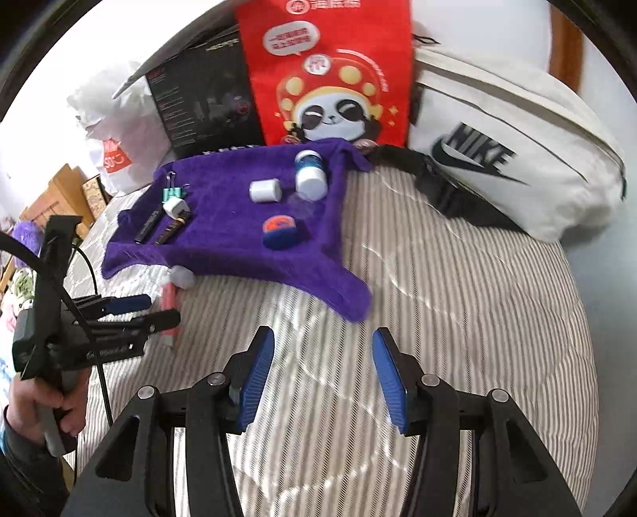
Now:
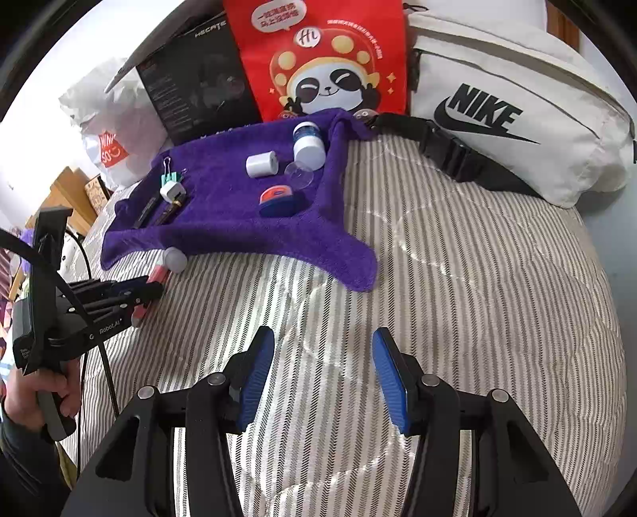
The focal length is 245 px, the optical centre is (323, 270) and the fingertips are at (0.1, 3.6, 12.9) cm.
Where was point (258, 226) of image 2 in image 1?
[261, 254]
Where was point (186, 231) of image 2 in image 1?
[190, 252]
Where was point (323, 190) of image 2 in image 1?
[324, 227]
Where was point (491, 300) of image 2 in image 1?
[469, 332]
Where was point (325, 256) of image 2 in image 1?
[323, 288]
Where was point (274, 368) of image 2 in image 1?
[276, 386]
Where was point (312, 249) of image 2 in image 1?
[311, 280]
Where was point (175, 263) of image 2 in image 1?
[184, 280]
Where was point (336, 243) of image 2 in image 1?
[334, 275]
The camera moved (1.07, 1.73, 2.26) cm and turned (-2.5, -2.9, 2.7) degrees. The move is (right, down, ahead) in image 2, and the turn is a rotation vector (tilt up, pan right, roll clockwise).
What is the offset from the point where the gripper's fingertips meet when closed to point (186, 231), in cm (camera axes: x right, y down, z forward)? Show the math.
Same point in image 1: (190, 252)
Lens distortion: too large to triangulate
Depth ≈ 21.1 cm
Right of the camera ≈ -13.5 cm
Down from the camera ≈ -3.8 cm
Offset = (right, down, depth) − fingertips = (-13.5, -3.8, 21.1) − (0.1, 3.6, 12.9) = (-13.6, -7.4, 8.2) cm
Would the fingertips close on that exact spot? no
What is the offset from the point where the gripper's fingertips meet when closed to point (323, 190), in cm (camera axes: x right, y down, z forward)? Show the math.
Same point in image 1: (324, 227)
Lens distortion: small
Corrected for the turn = (324, 227) rotated by (2.5, 2.9, -2.7) degrees = (334, 216)
Parallax in y = 216 − 190 = 26 px
Pixels from centre = 216 − 270 = -54 px
Depth = (focal length × move down − pixels from centre × move ahead) / parallax = (245 × 1.73 − (-54) × 2.26) / 26 = (423.85 − (-122.04)) / 26 = 545.89 / 26 = 21.0 cm
Right of the camera ≈ 0.0 cm
Down from the camera ≈ -7.1 cm
Offset = (right, down, depth) − fingertips = (0.0, -7.1, 21.0) − (0.1, 3.6, 12.9) = (-0.1, -10.7, 8.1) cm
Would the fingertips close on that exact spot? no
